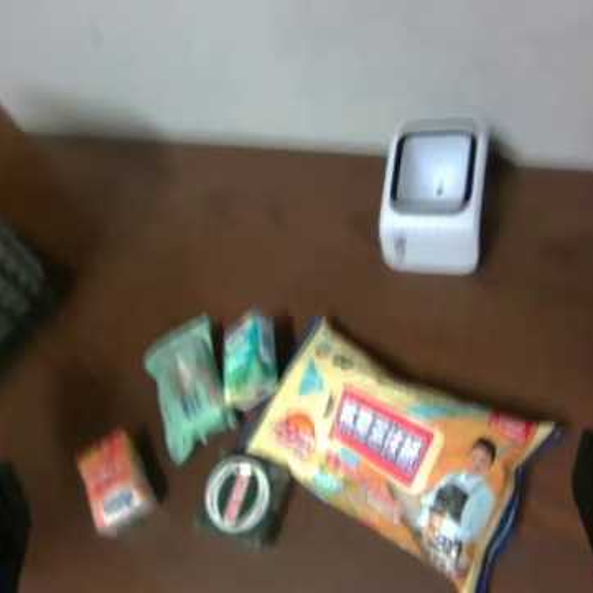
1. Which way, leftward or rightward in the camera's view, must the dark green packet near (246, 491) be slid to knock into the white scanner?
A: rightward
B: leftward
A: rightward
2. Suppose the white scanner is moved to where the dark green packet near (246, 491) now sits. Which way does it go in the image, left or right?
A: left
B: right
A: left
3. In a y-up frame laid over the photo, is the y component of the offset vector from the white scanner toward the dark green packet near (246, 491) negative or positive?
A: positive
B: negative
B: negative
